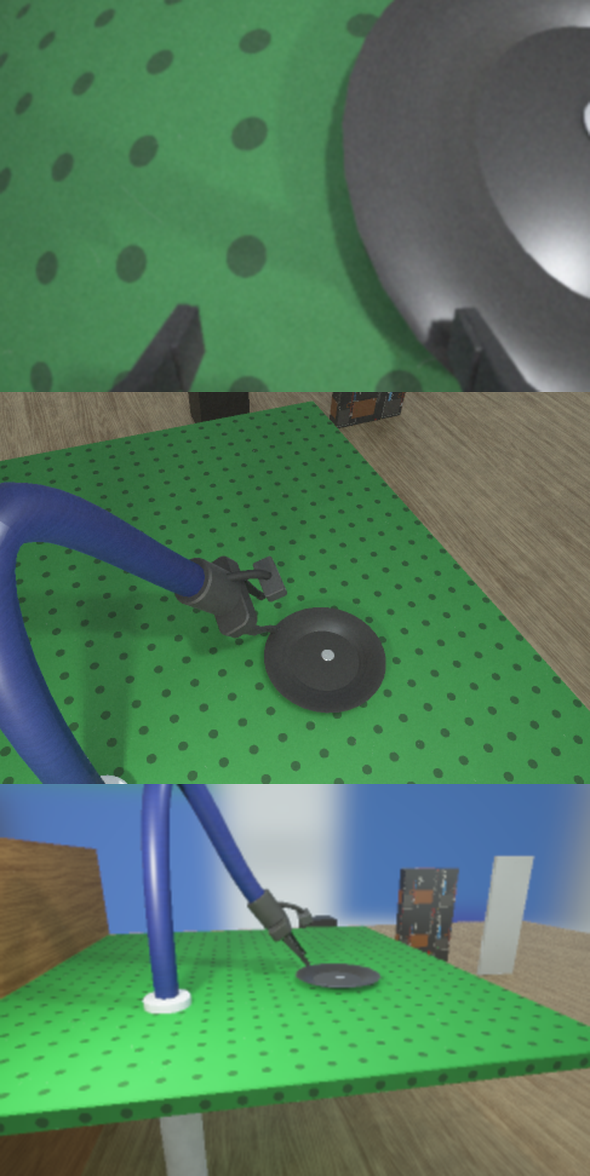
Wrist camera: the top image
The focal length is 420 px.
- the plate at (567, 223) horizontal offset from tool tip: 8 centimetres right
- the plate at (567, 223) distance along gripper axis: 3 centimetres
